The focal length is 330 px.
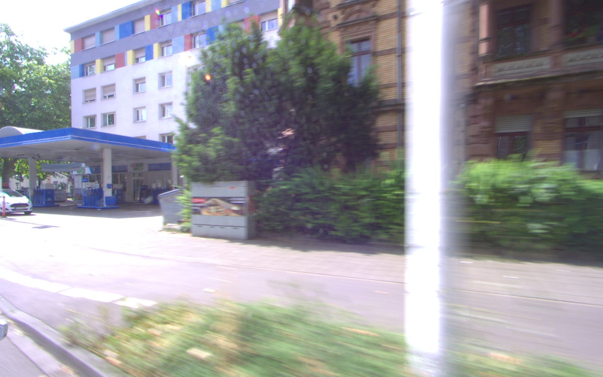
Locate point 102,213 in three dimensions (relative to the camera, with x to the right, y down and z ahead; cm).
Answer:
(-1249, 148, 2050)

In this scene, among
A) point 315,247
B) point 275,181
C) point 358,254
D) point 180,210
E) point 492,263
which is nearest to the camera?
point 492,263

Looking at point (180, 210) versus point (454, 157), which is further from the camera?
point (180, 210)

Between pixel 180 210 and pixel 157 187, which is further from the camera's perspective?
pixel 157 187

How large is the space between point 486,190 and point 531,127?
6.58 meters

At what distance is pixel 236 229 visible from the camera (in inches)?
357

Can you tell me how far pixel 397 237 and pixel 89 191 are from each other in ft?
83.0

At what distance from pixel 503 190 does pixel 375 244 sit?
9.55 ft

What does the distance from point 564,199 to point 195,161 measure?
884cm

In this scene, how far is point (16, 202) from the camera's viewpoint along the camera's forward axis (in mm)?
18293

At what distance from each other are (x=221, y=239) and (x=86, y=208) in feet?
63.9

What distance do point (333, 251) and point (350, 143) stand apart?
116 inches

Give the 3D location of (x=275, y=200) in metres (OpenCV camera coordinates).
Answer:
(-0.69, 0.29, 8.58)

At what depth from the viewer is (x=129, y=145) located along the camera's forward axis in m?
22.8

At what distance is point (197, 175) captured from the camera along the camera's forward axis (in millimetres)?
9712

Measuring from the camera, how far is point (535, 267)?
5.87 metres

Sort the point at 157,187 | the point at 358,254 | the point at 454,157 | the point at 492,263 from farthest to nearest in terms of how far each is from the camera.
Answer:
the point at 157,187
the point at 358,254
the point at 492,263
the point at 454,157

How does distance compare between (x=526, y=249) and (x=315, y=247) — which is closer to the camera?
(x=526, y=249)

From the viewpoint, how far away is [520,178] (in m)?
6.65

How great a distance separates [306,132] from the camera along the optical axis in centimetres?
878

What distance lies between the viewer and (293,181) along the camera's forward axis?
8540mm

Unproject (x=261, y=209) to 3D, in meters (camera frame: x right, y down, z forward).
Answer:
(-1.15, 0.57, 9.35)

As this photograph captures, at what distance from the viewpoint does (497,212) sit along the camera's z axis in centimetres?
671
